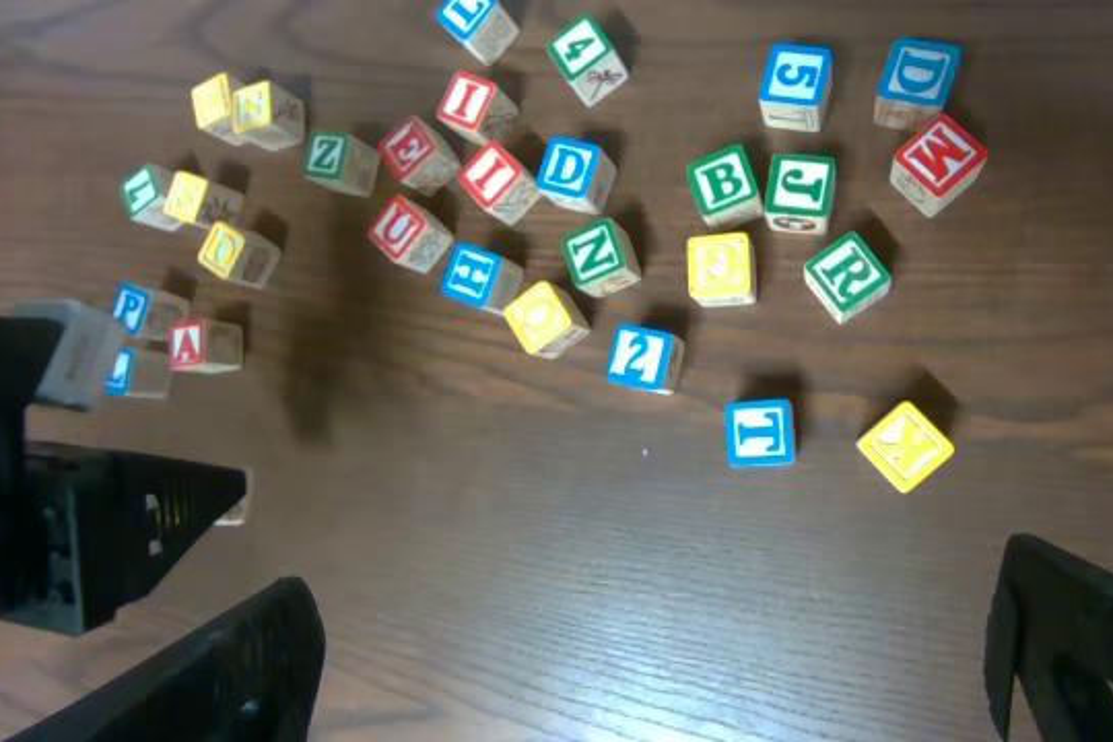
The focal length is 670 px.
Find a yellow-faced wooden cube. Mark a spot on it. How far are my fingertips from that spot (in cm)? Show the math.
Where the fingertips would meet: pixel (633, 613), depth ≈ 9.5 cm
Yellow-faced wooden cube: pixel (543, 316), depth ≈ 35.3 cm
Ahead = object depth − fingertip depth = 35.3 − 9.5 = 25.8 cm
Right of the fingertips ≈ -4.8 cm
Down from the fingertips ≈ -6.2 cm
Total distance = √(ahead² + right² + down²) = √(25.8² + (-4.8)² + (-6.2)²) = 27.0 cm
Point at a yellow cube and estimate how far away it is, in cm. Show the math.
Pixel: (903, 444)
Edge pixels: (880, 422), (931, 473)
Apparent size = √((931 − 880)² + (473 − 422)²) = 72 px
Physical size ≈ 3.0 cm
Depth = focal length × physical size / apparent size = 670 × 3.0 / 72 = 27.9 cm
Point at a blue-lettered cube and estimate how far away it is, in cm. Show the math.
Pixel: (648, 351)
Edge pixels: (612, 352), (679, 367)
Apparent size = √((679 − 612)² + (367 − 352)²) = 69 px
Physical size ≈ 3.4 cm
Depth = focal length × physical size / apparent size = 670 × 3.4 / 69 = 33.0 cm
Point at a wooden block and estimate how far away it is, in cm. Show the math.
Pixel: (940, 157)
Edge pixels: (912, 139), (963, 190)
Apparent size = √((963 − 912)² + (190 − 139)²) = 72 px
Physical size ≈ 3.3 cm
Depth = focal length × physical size / apparent size = 670 × 3.3 / 72 = 30.7 cm
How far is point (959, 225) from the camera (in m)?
0.327
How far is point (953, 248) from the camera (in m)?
0.327
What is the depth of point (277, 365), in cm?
43.8
